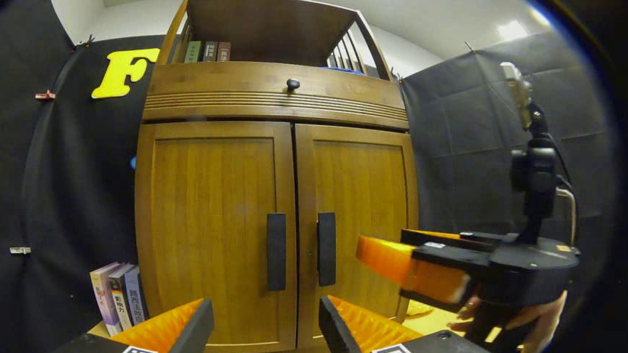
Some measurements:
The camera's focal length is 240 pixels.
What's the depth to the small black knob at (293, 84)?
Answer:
About 426 millimeters
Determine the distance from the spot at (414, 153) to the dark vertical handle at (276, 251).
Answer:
About 1205 millimeters
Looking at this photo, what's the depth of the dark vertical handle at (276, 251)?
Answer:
About 353 millimeters
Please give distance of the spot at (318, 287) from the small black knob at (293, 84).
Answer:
About 453 millimeters
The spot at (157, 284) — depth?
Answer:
About 297 millimeters
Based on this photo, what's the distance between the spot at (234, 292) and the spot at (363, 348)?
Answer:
About 357 millimeters
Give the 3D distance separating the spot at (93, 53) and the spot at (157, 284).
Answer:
About 1237 millimeters
